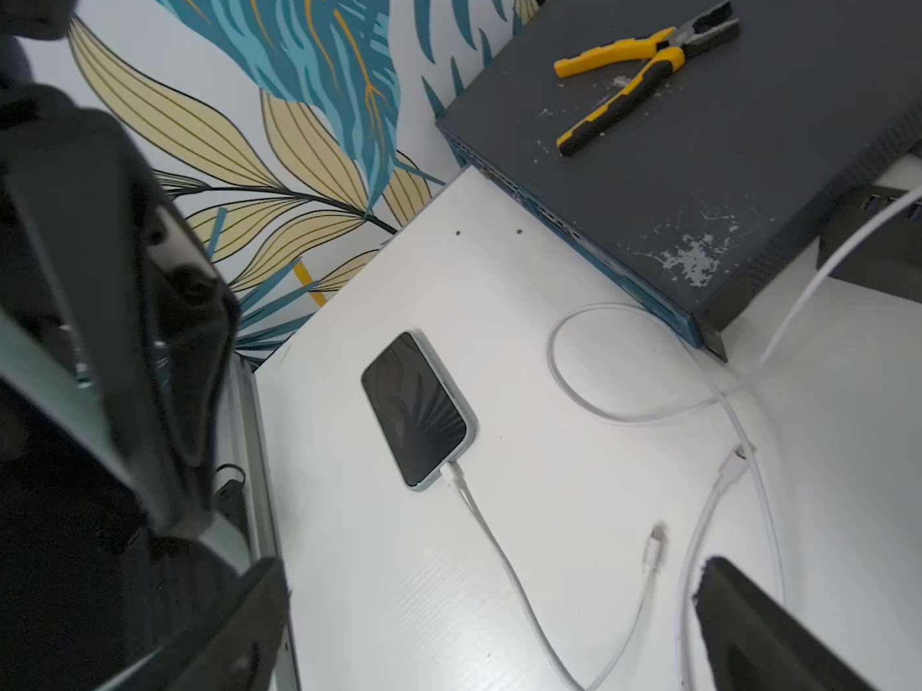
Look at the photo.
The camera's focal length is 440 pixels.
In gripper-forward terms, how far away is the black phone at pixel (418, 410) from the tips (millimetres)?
266 millimetres
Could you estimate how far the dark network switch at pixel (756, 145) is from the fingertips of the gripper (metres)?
0.335 metres
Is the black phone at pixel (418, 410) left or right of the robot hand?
Left
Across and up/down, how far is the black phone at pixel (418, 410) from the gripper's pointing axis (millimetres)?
Left 67 millimetres / down 154 millimetres
